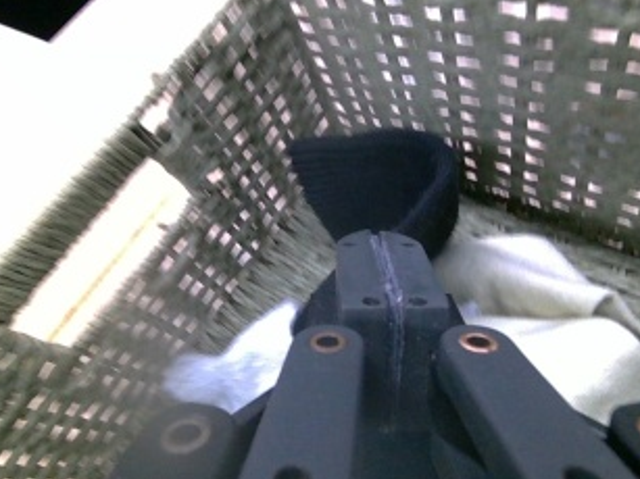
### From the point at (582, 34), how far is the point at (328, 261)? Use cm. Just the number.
14.8

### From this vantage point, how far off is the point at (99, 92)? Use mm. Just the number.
325

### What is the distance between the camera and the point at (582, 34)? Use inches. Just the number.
5.0

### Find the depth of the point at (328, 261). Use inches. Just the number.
9.3

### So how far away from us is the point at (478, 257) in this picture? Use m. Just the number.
0.166

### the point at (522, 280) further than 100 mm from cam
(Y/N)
Y

